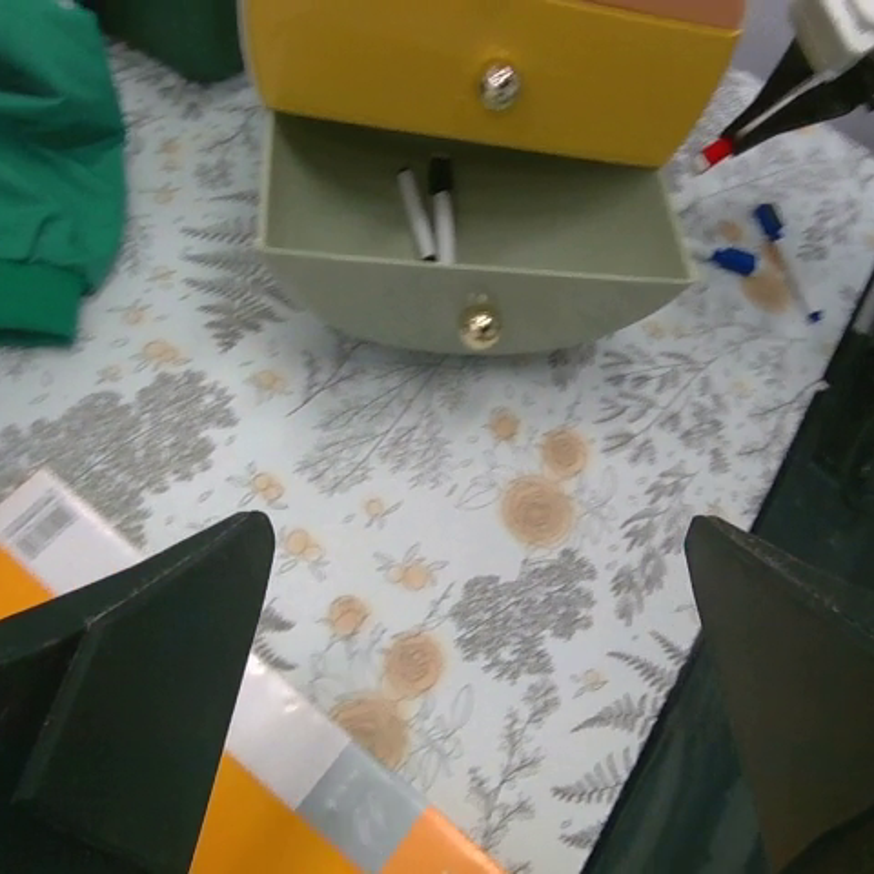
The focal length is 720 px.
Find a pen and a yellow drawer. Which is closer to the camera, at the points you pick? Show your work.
Pen: at (416, 213), depth ≈ 42.4 cm
Yellow drawer: at (618, 82), depth ≈ 34.7 cm
Compare the depths: 34.7 < 42.4
Closer: yellow drawer
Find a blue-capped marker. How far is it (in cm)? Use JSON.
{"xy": [767, 217], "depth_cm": 54.0}
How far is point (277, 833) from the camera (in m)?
0.283
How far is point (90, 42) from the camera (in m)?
0.368
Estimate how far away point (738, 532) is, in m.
0.128
